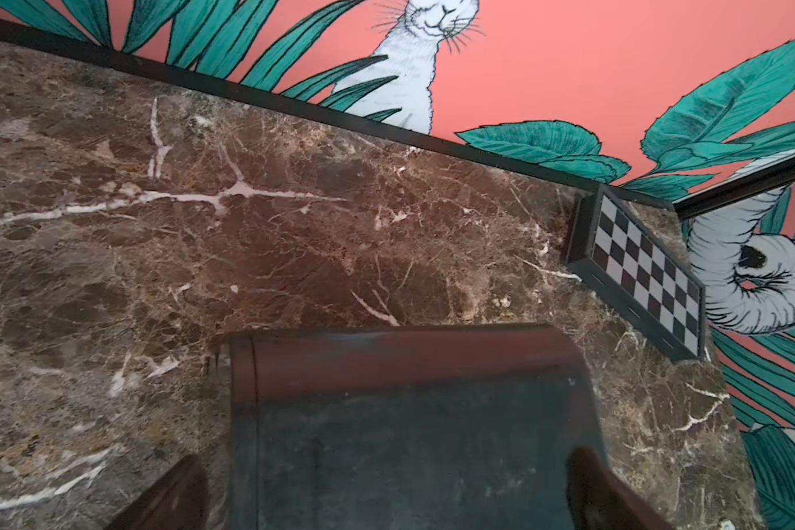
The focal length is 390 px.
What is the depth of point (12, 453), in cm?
23.5
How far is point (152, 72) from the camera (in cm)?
34.2
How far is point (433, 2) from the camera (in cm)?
34.5
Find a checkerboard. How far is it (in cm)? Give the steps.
Pixel: (616, 256)
Endpoints: (574, 215), (701, 338)
Apparent size = √((701 - 574)² + (338 - 215)²) = 177 px
Physical size ≈ 25.4 cm
Depth = focal length × physical size / apparent size = 390 × 25.4 / 177 = 56.0 cm
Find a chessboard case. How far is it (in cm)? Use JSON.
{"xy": [581, 266], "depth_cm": 50.4}
